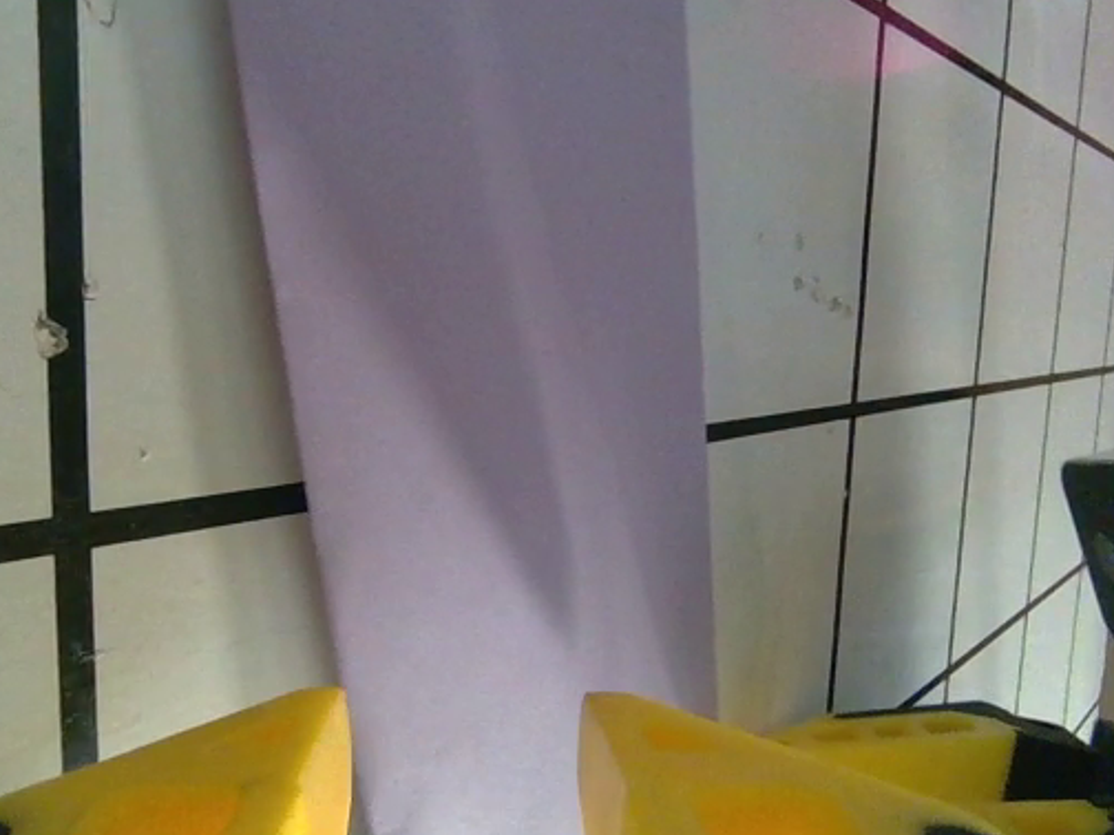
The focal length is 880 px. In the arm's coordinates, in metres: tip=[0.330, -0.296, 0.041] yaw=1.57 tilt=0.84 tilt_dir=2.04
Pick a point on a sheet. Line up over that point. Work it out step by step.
Sheet: at (498, 431)
Where the gripper would land: (296, 653)
Offset right in the picture ≈ 0.037 m
Offset up in the picture ≈ 0.026 m
Picture right, in the arm's axes = (cos(yaw), sin(yaw)) = (cos(1.57), sin(1.57)) = (0.001, 1.000)
Picture up, in the arm's axes = (-sin(yaw), cos(yaw)) = (-1.000, 0.001)
Move = offset right × picture right + offset up × picture up = 0.037 × (0.001, 1.000) + 0.026 × (-1.000, 0.001) = (-0.026, 0.037) m
Target = tip + move = (0.330, -0.296) + (-0.026, 0.037) = (0.304, -0.259) m
Distance to move = √((-0.026)² + 0.037²) = 0.045 m
Lined up already (within 0.02 m)? 0.045 ≥ 0.02, so no
